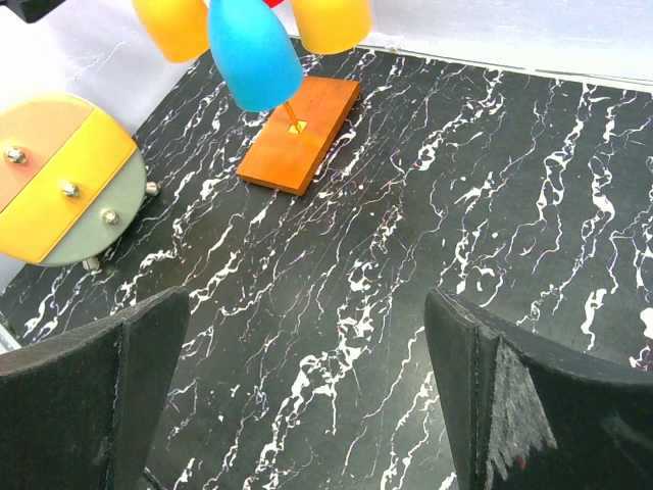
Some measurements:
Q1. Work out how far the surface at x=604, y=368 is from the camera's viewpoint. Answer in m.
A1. 0.073 metres

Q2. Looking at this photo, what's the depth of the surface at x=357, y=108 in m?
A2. 0.632 metres

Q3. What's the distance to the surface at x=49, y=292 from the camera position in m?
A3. 0.659 metres

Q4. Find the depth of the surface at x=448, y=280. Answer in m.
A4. 0.465 metres

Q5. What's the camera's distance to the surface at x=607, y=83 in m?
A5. 0.517 metres

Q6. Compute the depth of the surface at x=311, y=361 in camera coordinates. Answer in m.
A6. 0.471 metres

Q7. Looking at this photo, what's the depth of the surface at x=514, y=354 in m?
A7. 0.083 metres

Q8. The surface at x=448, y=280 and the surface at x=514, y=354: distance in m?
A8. 0.395 metres

